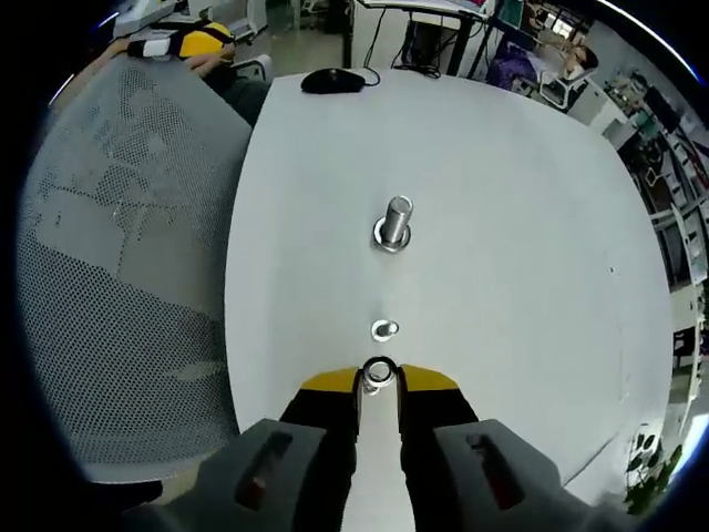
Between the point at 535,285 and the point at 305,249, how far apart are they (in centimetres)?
27.2

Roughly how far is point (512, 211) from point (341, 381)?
0.966 feet

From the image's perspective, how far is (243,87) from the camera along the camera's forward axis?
559mm

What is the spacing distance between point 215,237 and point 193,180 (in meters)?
0.081

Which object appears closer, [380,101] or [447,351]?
[447,351]

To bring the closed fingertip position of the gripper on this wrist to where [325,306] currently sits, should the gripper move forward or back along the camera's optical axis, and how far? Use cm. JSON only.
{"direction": "forward", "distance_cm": 8.6}

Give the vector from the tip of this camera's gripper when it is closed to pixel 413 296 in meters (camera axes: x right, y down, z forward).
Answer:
(0.031, -0.024, 0.095)

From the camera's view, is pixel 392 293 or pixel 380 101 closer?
pixel 392 293

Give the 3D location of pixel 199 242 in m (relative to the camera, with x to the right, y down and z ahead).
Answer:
(-0.208, -0.027, 0.230)

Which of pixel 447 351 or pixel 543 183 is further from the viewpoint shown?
pixel 543 183

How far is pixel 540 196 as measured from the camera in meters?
0.281

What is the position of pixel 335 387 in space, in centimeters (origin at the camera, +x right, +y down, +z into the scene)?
(-1.4, 4.8, 8.2)

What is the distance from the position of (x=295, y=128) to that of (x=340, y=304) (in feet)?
0.863

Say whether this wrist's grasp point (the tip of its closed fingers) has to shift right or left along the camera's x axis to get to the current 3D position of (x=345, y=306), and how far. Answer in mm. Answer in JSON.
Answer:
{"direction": "left", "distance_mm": 35}

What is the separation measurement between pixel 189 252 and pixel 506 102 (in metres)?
0.657

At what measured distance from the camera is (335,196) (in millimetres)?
253

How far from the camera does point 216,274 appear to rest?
23.6 cm

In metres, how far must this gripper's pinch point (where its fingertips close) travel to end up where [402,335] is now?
0.085

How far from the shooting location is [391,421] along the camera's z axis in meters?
0.183

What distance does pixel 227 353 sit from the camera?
0.627 ft

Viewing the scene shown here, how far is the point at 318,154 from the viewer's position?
27.3cm

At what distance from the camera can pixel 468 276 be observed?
23.2cm

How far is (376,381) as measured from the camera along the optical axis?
0.117 m

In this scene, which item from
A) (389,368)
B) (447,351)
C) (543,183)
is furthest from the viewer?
(543,183)

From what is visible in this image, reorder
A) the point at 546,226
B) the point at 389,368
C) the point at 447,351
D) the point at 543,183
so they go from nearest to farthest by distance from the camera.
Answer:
the point at 389,368 < the point at 447,351 < the point at 546,226 < the point at 543,183

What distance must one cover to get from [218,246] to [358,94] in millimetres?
328

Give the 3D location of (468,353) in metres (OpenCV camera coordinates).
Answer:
(0.098, 0.089, 0.207)
